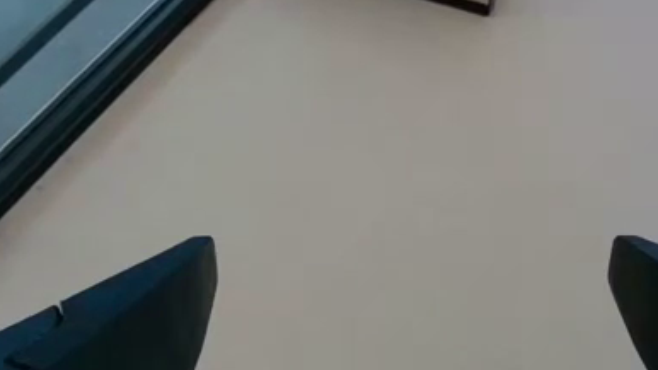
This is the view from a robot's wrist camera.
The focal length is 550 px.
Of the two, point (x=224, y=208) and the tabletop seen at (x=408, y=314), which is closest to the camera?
The tabletop seen at (x=408, y=314)
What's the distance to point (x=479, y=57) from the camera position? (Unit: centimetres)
36.4 cm
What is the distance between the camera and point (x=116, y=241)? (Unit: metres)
0.334 m
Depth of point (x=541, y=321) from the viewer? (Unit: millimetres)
270 mm
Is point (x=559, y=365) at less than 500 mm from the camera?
Yes
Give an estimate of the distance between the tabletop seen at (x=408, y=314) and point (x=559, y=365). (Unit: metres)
0.076 m
